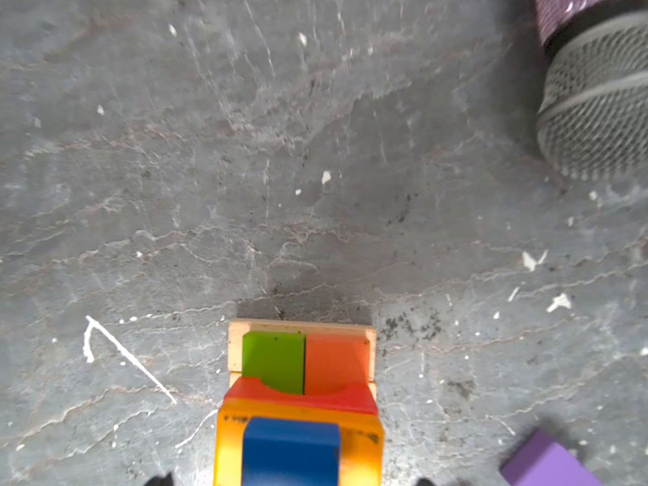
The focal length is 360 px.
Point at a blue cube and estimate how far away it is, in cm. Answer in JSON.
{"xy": [290, 449], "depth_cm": 10.8}
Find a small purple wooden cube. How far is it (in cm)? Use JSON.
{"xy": [557, 485], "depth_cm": 16.9}
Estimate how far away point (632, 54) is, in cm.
13.2
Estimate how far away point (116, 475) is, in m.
0.209
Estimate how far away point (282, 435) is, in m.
0.110
